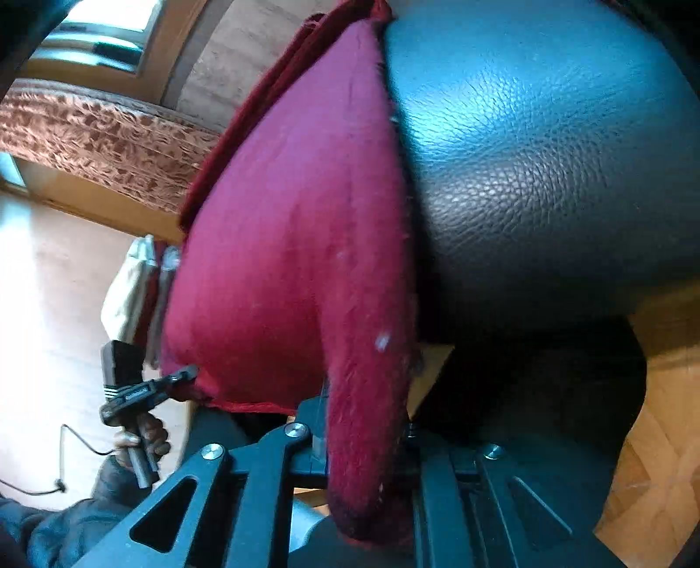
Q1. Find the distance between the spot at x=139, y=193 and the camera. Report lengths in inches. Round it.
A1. 28 in

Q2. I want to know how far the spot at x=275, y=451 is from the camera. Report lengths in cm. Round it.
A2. 7 cm

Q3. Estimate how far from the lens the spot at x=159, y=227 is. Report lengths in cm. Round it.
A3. 139 cm

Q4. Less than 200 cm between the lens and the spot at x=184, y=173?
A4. Yes

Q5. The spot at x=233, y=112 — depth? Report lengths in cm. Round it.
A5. 62 cm

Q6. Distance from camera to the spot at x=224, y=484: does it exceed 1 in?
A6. Yes

